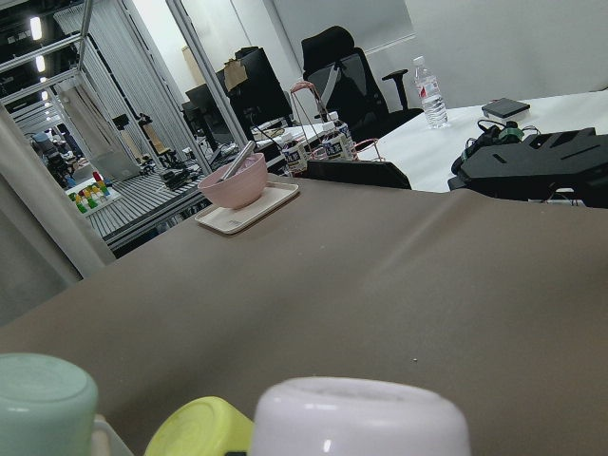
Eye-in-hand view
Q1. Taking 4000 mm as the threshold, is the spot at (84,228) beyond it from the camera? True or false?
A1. false

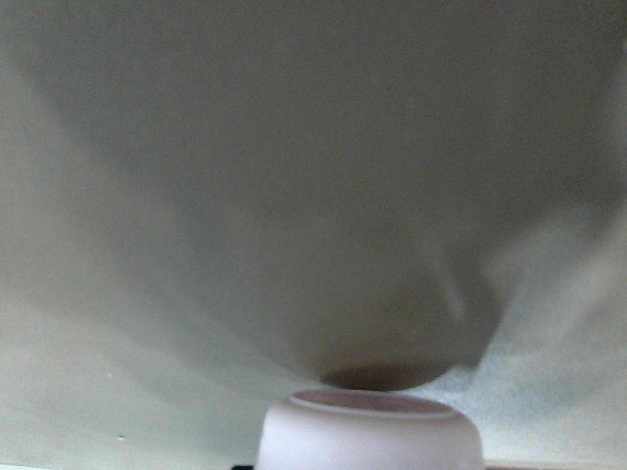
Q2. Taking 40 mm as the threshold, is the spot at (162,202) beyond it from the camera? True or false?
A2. true

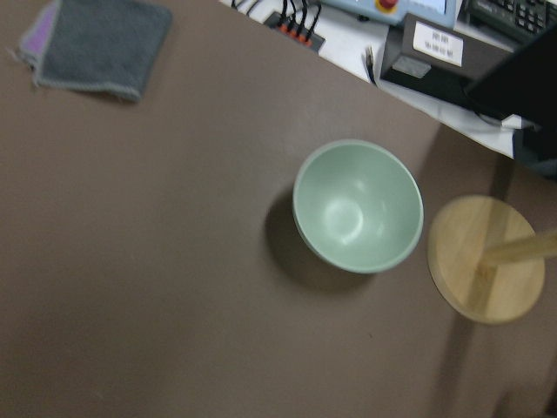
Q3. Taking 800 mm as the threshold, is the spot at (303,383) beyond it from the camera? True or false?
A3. false

